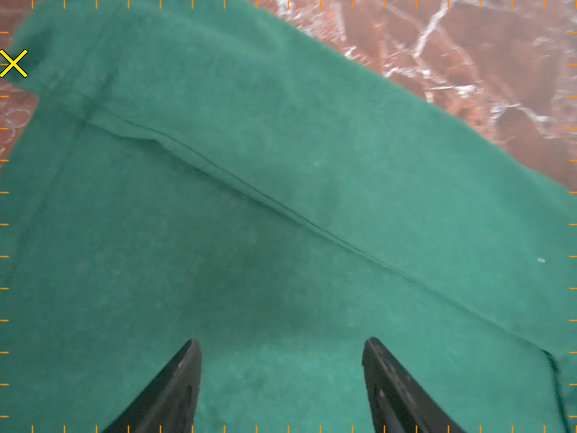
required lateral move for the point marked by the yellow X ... left
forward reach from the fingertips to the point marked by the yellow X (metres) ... 0.091
